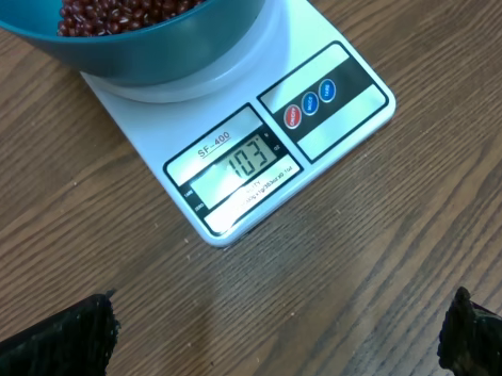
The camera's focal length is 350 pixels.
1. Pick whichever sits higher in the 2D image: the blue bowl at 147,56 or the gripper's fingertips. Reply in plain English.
The blue bowl at 147,56 is higher in the 2D image.
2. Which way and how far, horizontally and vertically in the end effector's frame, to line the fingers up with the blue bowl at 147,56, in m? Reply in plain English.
In the gripper's own frame, pointing the fingers straight at the blue bowl at 147,56 calls for a shift of 0.063 m left and 0.059 m up.
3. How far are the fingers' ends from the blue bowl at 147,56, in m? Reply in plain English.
The straight-line distance between the gripper tips and the blue bowl at 147,56 is 0.131 m.
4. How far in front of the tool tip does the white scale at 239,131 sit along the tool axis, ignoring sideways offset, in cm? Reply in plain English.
The approach depth from the fingertips to the white scale at 239,131 is about 13.9 cm.
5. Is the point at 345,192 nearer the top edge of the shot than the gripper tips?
Yes.
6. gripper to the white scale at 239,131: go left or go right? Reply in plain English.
The white scale at 239,131 lies to the gripper's left.
